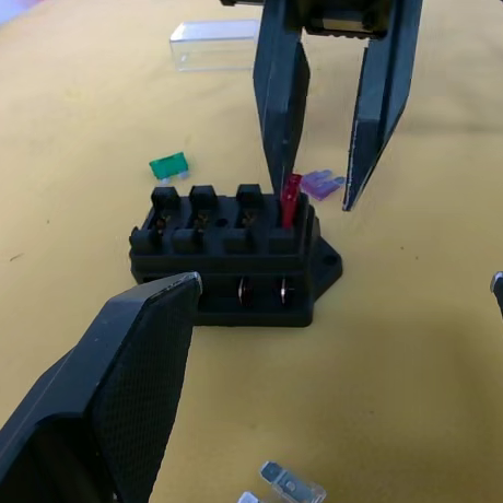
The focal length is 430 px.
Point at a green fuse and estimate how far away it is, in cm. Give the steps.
Pixel: (173, 165)
Edge pixels: (153, 173), (187, 163)
Size in the image = sqrt((187 - 153)^2 + (173 - 163)^2) = 35 px
Physical size: about 1.8 cm
Depth = focal length * physical size / size in the image = 430 * 1.8 / 35 = 22.1 cm
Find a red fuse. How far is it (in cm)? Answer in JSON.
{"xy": [290, 194], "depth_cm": 14.8}
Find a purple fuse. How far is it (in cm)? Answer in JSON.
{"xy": [317, 183], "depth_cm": 20.2}
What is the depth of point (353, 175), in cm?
13.9
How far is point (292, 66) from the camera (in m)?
0.145
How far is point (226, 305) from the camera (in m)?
0.150
